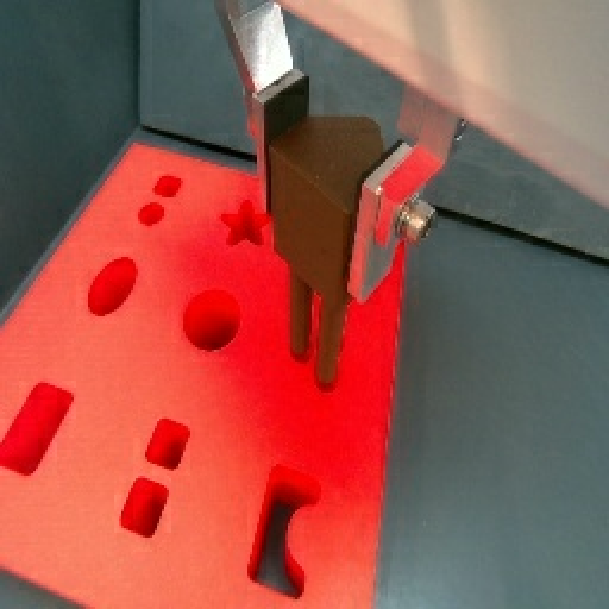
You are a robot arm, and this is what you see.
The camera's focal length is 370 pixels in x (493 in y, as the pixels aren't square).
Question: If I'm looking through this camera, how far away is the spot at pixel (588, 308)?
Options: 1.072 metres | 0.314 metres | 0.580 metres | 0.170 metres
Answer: 0.314 metres

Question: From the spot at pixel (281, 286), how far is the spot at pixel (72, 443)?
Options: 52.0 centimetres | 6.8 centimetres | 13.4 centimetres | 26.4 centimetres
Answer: 13.4 centimetres

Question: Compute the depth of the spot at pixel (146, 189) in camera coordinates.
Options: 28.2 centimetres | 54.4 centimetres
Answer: 28.2 centimetres

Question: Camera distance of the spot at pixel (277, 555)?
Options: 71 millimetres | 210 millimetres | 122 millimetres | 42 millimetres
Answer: 210 millimetres

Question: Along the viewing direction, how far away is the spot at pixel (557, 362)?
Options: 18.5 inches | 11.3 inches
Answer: 11.3 inches

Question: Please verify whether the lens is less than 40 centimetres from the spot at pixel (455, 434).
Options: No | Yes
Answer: Yes

